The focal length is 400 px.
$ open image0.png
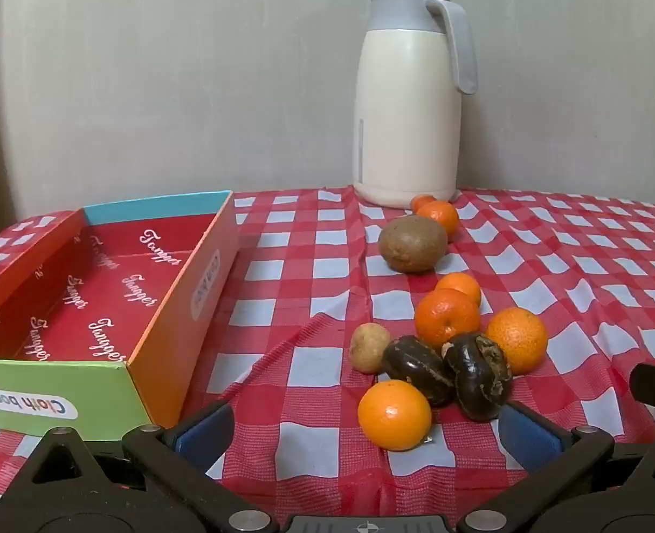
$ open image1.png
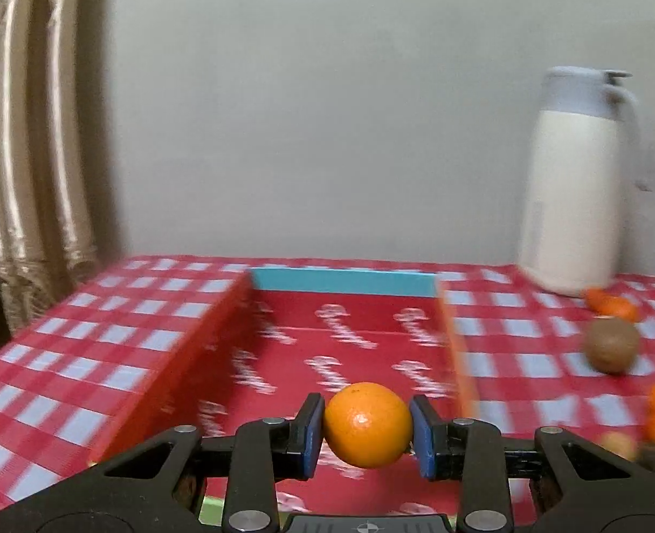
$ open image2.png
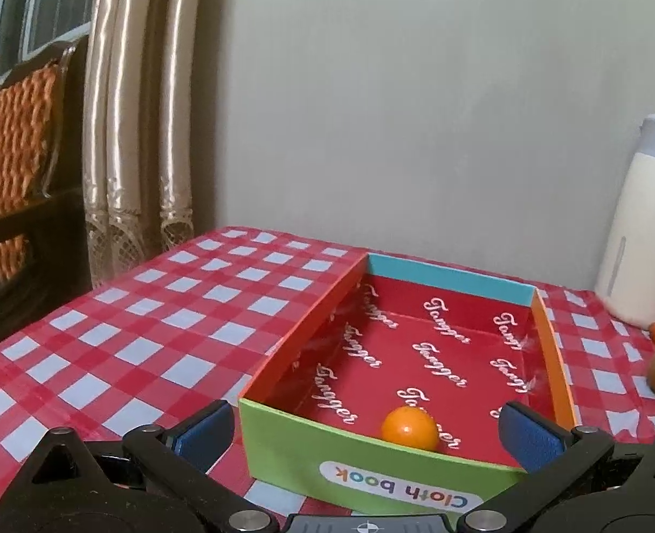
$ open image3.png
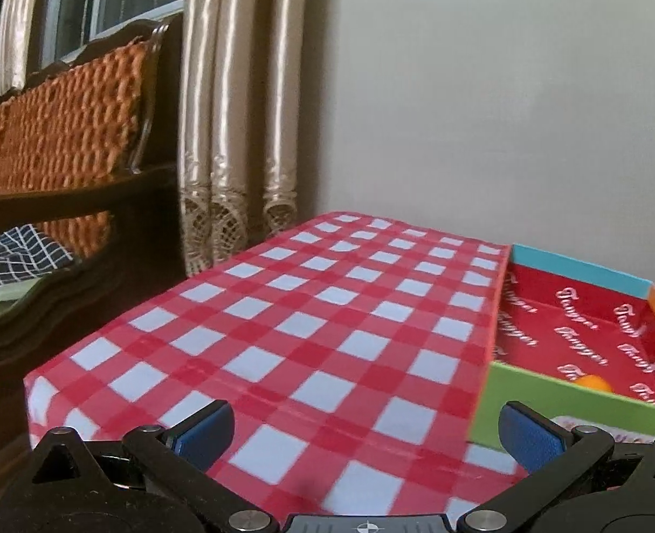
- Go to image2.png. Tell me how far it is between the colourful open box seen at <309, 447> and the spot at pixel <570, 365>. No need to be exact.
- 28 centimetres.
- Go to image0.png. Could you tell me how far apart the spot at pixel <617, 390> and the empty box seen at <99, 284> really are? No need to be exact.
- 41 centimetres.
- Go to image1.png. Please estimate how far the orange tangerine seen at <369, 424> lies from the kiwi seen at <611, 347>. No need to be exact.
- 25 centimetres.
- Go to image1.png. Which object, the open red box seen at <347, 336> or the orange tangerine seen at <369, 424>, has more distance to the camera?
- The open red box.
